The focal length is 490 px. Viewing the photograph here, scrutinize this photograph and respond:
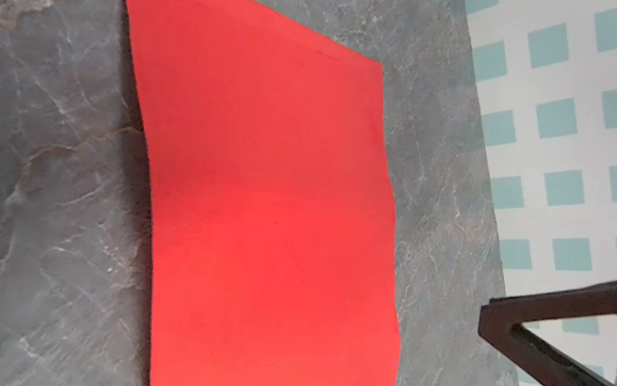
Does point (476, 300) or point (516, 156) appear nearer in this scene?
point (476, 300)

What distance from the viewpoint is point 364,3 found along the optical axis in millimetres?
277

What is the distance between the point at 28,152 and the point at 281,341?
0.385ft

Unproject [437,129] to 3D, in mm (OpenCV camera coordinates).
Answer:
(86, -40, 349)

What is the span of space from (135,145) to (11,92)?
0.038 metres

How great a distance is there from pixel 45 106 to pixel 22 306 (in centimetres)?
5.0

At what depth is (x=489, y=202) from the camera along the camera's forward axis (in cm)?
42.7

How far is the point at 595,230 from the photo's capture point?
473mm

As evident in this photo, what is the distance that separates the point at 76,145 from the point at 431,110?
0.260 meters

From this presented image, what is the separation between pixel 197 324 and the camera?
0.524 ft

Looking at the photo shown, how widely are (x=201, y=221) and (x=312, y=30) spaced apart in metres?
0.112

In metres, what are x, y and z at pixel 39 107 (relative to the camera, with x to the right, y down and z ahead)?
(-0.073, -0.021, 0.124)

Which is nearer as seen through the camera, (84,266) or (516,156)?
(84,266)

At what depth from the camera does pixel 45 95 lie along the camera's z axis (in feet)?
0.413

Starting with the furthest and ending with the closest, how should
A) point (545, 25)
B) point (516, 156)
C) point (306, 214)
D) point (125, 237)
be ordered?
1. point (516, 156)
2. point (545, 25)
3. point (306, 214)
4. point (125, 237)

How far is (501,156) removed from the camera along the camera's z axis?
1.659ft

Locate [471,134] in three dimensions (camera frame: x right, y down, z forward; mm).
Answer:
(125, -42, 403)

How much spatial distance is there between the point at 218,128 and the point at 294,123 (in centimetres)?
4.7

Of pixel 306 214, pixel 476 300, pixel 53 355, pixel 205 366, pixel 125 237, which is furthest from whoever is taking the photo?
pixel 476 300

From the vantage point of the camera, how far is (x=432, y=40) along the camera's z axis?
35.5 cm

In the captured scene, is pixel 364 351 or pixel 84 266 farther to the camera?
pixel 364 351

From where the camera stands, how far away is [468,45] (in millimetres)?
414

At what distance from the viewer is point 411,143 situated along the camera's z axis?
31.2 centimetres
